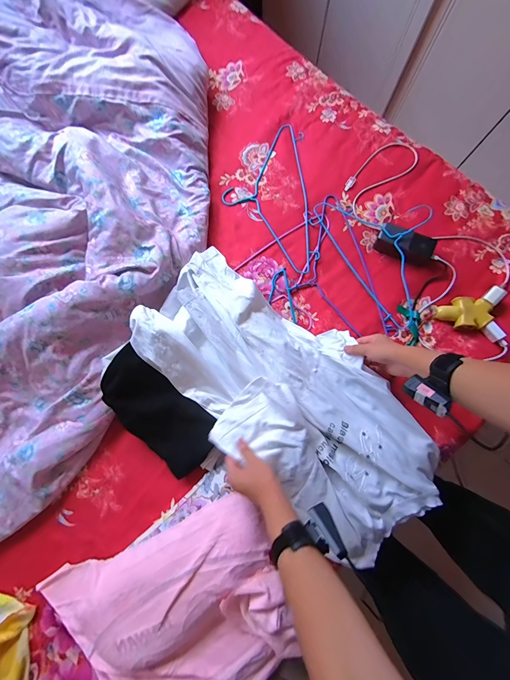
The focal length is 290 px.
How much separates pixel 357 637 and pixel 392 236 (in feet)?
2.310

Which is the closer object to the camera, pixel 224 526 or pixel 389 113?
pixel 224 526

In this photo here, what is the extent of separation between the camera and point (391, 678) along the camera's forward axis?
0.903 feet

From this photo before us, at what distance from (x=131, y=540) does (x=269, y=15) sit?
6.609 ft

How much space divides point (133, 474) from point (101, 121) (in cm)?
86.1

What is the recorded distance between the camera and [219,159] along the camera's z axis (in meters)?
0.770

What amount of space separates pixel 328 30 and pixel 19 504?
184.1 cm

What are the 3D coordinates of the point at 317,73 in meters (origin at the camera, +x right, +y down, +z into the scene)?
(0.172, -0.731, 0.786)

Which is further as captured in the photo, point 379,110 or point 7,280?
point 379,110

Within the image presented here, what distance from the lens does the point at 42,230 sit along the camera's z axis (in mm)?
588

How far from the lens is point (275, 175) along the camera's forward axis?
766 mm

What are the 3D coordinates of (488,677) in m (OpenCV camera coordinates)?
(0.366, 0.529, 0.449)

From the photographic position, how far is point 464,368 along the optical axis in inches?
16.52

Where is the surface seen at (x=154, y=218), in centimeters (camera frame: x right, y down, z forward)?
(-23.1, -28.0, 66.0)

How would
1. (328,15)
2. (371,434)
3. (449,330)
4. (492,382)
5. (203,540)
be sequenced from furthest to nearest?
(328,15), (449,330), (371,434), (203,540), (492,382)

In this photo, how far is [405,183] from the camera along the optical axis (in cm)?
71.8

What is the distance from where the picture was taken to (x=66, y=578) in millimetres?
576

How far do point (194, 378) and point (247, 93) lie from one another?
803 mm

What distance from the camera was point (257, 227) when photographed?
0.740 metres

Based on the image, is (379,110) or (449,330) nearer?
(449,330)

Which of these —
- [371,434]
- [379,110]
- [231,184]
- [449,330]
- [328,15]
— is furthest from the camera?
[379,110]

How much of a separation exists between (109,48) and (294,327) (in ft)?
2.658

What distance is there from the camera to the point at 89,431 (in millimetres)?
618
